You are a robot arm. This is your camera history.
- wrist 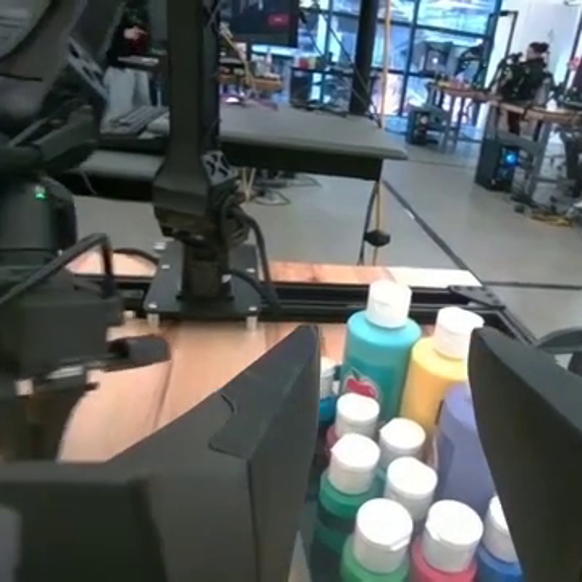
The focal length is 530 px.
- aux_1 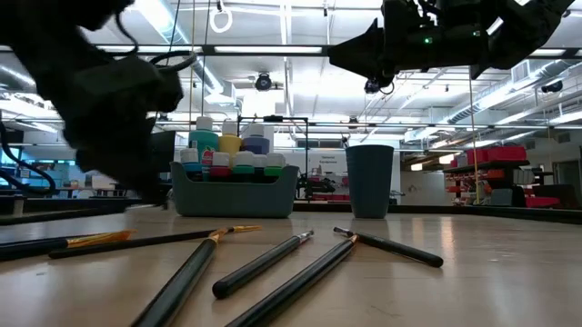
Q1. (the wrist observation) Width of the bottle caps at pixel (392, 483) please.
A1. around 2.7 cm

